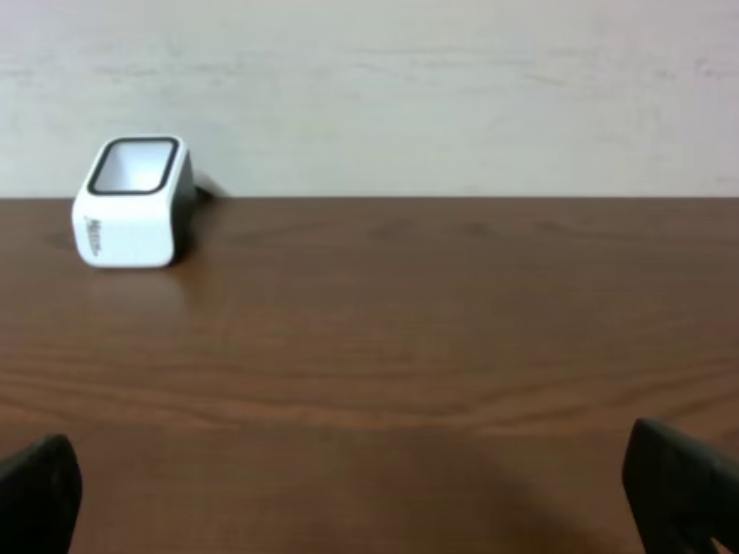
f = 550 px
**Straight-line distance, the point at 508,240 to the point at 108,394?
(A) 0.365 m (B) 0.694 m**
A

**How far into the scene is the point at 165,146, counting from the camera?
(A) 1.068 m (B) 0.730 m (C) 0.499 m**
C

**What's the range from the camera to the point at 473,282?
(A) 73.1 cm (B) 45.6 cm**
B

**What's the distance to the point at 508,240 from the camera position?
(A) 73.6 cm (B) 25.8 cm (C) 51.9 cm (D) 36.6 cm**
C

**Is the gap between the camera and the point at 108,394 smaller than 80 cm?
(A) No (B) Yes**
B

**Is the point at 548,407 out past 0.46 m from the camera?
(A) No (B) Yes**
A

